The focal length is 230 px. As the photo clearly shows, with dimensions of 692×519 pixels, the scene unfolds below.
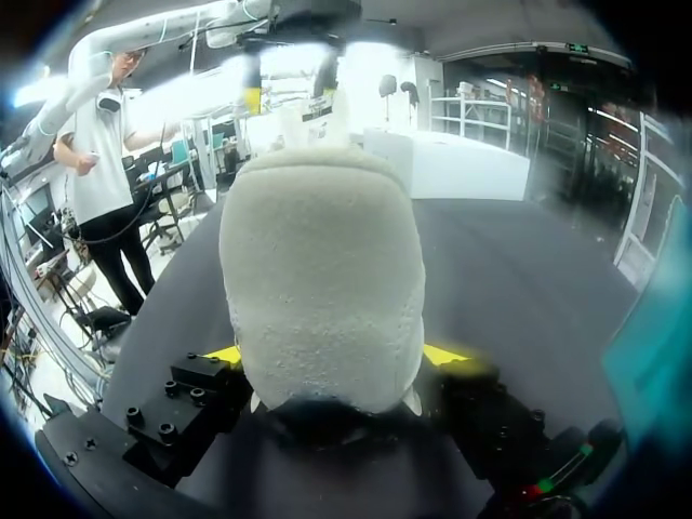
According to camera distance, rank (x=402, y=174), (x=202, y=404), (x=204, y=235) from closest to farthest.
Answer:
(x=202, y=404) < (x=204, y=235) < (x=402, y=174)

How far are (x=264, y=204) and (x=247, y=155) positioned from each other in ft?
13.055

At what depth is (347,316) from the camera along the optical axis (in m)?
0.066

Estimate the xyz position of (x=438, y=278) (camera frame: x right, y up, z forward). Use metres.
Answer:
(0.090, -0.016, 0.192)

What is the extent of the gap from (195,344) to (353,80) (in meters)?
4.784

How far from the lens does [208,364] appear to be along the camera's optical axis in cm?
7.3

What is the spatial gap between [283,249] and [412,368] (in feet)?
0.207

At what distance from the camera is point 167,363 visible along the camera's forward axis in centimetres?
12.5

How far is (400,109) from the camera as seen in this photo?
377.1 centimetres

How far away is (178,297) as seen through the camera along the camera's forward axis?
0.188m

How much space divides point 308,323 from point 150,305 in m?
0.223

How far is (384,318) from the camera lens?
0.067m

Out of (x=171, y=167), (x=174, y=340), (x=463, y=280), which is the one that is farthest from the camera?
(x=171, y=167)

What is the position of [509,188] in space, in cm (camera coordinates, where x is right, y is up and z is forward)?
(34.9, 14.7, 35.3)

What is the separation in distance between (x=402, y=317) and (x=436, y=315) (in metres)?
0.106

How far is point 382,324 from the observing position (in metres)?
0.067

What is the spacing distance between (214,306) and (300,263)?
0.157 metres

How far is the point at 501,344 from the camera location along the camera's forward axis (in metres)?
0.126

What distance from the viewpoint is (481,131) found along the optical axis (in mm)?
2921

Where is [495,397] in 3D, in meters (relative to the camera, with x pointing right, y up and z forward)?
(0.056, -0.048, 0.056)

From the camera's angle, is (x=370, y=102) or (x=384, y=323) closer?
(x=384, y=323)

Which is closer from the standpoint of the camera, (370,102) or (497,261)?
(497,261)
